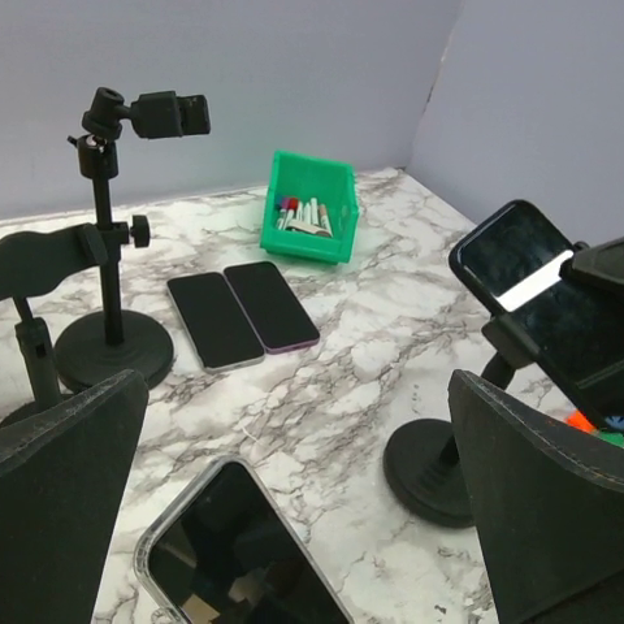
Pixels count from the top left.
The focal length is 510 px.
Someone wants to drag the stand at (433, 468) to the phone at (563, 312). Do they drag it right or left in the picture?
right
Starting at the phone at (563, 312) in the picture, would you move down or up to reach the stand at (433, 468)?
down
Tell me whether the phone at (563, 312) has to head closer to the camera or farther from the camera to reach the stand at (433, 468).
farther
